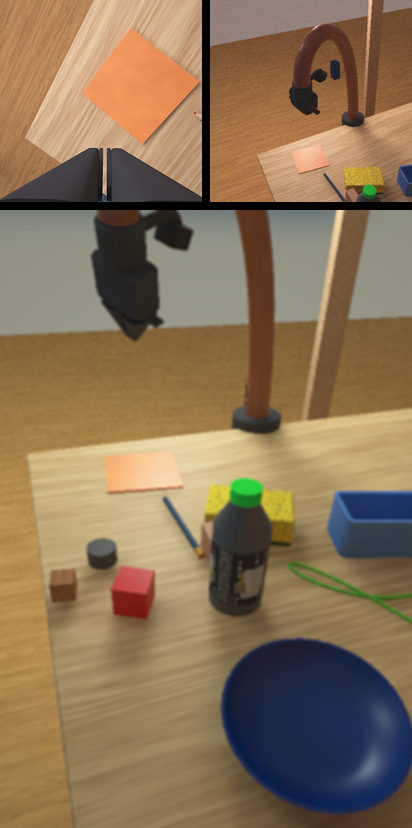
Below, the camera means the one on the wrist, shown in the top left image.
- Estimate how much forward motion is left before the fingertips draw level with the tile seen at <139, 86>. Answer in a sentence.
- In the pointing direction, the distance still to close between the jaws and the tile seen at <139, 86> is 7.4 inches.
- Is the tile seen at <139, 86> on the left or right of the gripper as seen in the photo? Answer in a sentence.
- Relative to the gripper, the tile seen at <139, 86> is on the right.
